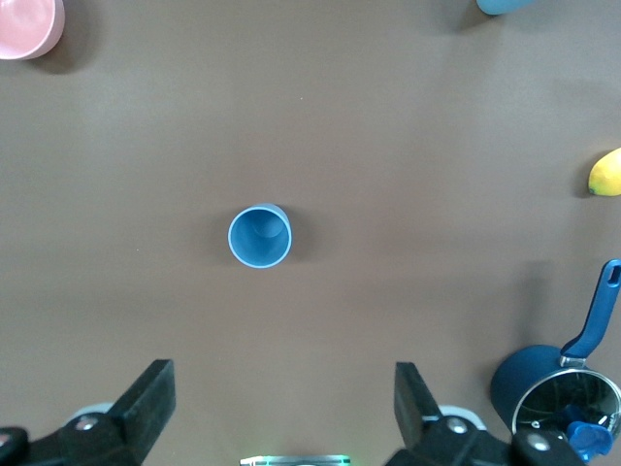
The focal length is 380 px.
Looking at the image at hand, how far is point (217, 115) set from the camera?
532 mm

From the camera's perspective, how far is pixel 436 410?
0.12 m

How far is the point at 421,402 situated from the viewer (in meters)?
0.12

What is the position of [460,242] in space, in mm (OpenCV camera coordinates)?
(228, 12, 579)

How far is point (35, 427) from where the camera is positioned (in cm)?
63.6

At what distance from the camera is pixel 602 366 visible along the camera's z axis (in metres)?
0.62

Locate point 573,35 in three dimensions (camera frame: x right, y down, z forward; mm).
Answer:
(363, -277, 518)

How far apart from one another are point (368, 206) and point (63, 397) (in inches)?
23.48

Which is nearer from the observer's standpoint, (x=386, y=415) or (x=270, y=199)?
(x=270, y=199)

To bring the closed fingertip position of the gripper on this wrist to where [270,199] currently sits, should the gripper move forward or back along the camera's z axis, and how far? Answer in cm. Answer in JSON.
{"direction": "forward", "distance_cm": 39.6}

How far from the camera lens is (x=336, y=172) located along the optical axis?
55.2 centimetres

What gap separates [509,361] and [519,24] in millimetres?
510

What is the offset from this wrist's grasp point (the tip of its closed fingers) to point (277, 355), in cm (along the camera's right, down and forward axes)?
(-4.8, 13.9, 45.1)

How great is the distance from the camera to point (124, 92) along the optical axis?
523 millimetres

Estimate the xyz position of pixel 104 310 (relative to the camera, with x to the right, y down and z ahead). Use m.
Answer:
(-0.331, 0.120, 0.592)

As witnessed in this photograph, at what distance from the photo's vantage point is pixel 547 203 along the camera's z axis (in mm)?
568

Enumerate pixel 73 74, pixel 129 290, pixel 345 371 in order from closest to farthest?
pixel 73 74 → pixel 129 290 → pixel 345 371

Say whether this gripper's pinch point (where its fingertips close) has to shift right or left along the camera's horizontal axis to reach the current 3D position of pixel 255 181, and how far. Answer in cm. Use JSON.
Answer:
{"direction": "left", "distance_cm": 7.3}

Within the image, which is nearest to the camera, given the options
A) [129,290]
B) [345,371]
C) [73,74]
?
[73,74]

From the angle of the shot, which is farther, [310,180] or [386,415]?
[386,415]

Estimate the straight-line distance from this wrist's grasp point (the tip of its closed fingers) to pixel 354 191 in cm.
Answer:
42.0

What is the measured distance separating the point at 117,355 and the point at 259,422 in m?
0.26

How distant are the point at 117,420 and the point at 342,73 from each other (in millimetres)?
508

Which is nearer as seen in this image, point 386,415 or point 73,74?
point 73,74

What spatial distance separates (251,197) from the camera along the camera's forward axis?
21.98 inches

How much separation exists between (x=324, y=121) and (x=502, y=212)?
302mm

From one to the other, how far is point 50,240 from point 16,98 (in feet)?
0.67
